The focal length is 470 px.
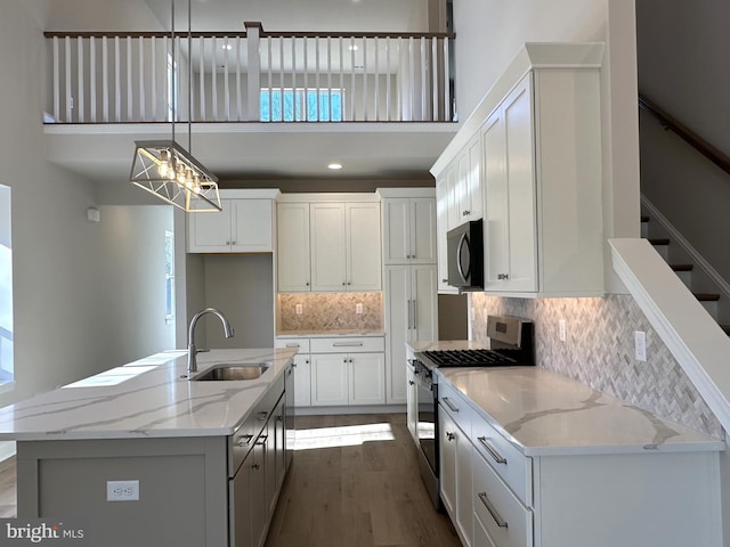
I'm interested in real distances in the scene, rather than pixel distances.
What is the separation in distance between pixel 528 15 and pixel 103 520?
3396mm

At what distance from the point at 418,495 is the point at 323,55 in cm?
665

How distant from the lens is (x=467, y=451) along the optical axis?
87.4 inches

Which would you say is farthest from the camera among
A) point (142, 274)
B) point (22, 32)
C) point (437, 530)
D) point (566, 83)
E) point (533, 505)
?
point (142, 274)

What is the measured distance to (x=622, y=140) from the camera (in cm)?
192

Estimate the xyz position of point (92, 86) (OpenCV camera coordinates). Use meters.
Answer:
(-2.67, -1.84, 4.66)

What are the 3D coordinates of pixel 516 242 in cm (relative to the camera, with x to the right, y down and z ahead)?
(71, -15, 222)

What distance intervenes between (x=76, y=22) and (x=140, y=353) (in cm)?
437

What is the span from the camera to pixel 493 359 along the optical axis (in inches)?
116

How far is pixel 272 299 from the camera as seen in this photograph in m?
5.87

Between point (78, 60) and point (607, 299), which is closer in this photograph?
point (607, 299)

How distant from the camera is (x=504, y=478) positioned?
1696 mm

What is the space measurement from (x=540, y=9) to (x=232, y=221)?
3.55 m

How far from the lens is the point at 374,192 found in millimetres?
5711

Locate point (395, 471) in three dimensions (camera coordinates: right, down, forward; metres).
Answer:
(0.23, 1.48, 3.56)

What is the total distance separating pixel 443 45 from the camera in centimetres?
497

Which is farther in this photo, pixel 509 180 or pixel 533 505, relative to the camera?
pixel 509 180

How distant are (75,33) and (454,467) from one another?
5205mm

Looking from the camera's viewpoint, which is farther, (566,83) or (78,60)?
(78,60)

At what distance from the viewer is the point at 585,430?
161 cm

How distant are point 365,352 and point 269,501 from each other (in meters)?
2.61

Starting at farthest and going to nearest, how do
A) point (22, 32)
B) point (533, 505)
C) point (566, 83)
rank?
point (22, 32), point (566, 83), point (533, 505)

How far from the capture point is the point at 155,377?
2.66 meters
